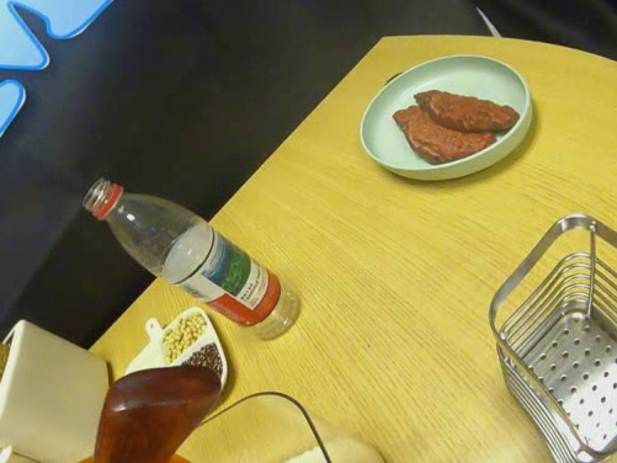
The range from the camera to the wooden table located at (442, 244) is 0.331 m.
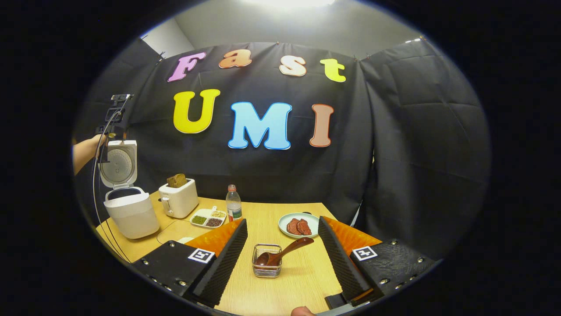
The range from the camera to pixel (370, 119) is 0.756 m.
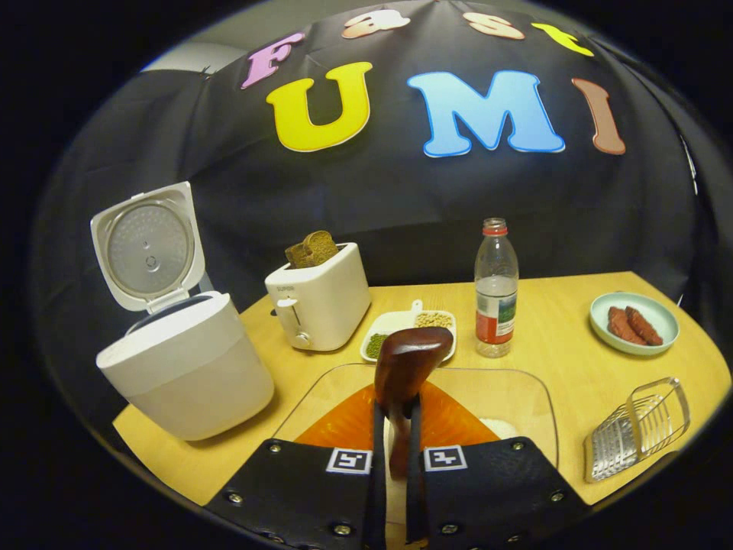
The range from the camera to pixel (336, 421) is 0.092 m.
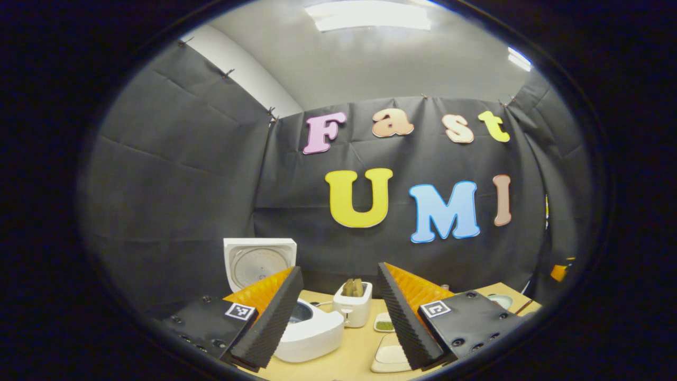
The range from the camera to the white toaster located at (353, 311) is 0.471 m.
